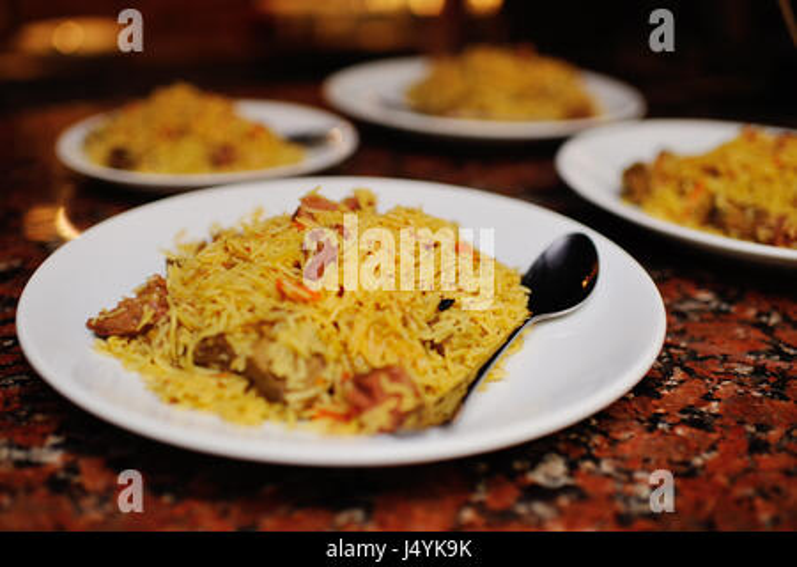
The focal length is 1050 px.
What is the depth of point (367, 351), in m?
0.398
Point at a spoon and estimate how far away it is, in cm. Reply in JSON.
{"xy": [551, 289], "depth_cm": 45.7}
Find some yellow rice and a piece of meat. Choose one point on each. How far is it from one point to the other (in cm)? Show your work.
Yellow rice: at (317, 325), depth ≈ 40.1 cm
Piece of meat: at (133, 310), depth ≈ 41.4 cm
Gap across the image ≈ 7.4 cm
Depth gap = 41.4 − 40.1 = 1.3 cm
Total distance = √(gap across the image² + depth gap²) = √(7.4² + 1.3²) = 7.5 cm
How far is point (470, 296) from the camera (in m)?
0.441
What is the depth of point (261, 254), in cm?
43.3
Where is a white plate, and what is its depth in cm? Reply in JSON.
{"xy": [489, 417], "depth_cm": 37.8}
